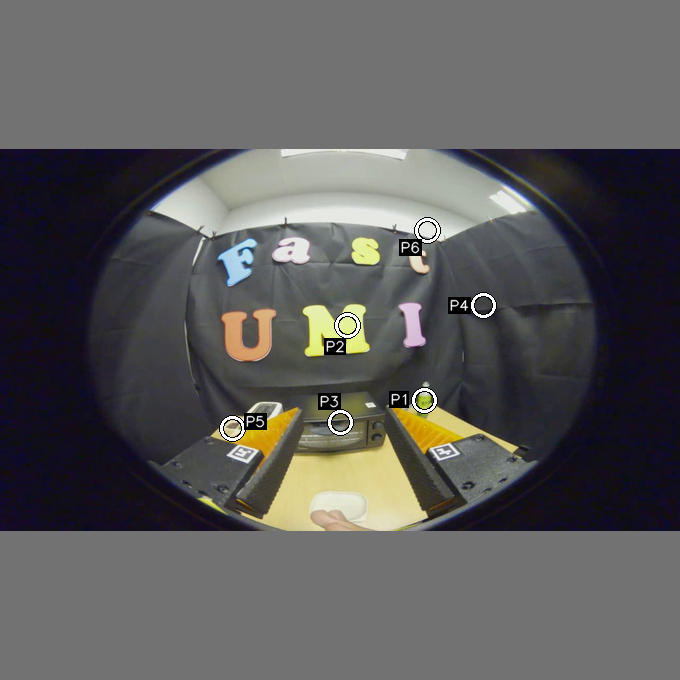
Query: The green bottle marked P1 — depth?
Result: 66.5 centimeters
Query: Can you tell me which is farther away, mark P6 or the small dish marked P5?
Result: mark P6
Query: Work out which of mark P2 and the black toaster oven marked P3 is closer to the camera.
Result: the black toaster oven marked P3
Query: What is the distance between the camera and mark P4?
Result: 83.4 centimeters
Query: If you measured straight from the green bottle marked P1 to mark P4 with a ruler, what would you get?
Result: 83.2 centimeters
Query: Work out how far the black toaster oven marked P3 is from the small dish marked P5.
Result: 50.4 centimeters
